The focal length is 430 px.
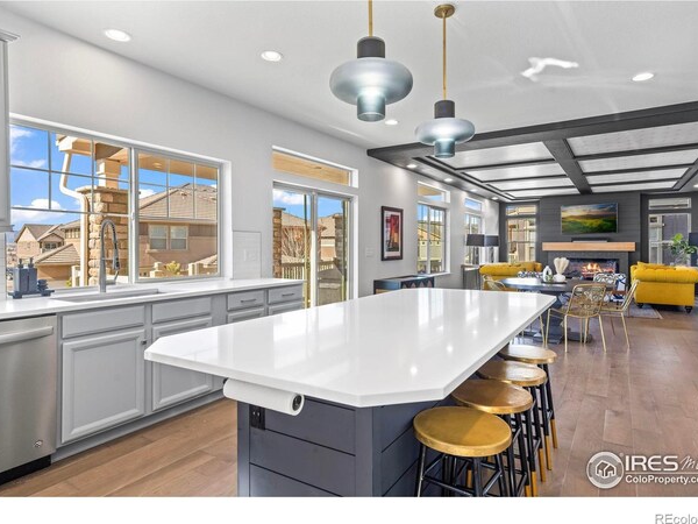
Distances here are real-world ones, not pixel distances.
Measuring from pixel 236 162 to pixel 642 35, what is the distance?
3464 mm

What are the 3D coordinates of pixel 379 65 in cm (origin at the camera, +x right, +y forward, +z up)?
(12, 162, 74)

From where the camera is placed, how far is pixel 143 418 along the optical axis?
2956mm

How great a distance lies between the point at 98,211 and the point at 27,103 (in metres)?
0.82

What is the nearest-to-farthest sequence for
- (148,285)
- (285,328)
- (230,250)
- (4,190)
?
(285,328) → (4,190) → (148,285) → (230,250)

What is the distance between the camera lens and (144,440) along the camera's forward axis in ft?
9.14

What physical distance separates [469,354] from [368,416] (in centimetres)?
39

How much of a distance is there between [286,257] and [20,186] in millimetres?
2663

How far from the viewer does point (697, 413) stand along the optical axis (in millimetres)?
3070

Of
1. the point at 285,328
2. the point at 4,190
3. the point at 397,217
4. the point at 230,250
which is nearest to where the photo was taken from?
the point at 285,328

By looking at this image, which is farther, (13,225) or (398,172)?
(398,172)

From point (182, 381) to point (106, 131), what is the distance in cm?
194

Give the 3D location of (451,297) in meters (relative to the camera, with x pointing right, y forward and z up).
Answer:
(0.72, 2.97, -0.25)

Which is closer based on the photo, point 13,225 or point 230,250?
point 13,225

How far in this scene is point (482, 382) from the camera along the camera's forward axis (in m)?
2.00

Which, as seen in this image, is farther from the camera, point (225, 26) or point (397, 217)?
point (397, 217)

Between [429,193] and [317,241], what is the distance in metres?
3.83

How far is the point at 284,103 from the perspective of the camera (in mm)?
4361

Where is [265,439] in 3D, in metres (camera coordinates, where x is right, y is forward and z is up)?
(-0.32, 1.65, -0.68)

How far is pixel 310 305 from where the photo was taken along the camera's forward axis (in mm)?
5397

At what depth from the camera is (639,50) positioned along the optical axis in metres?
3.14

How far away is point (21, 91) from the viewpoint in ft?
9.11

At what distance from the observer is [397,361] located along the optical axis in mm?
1359
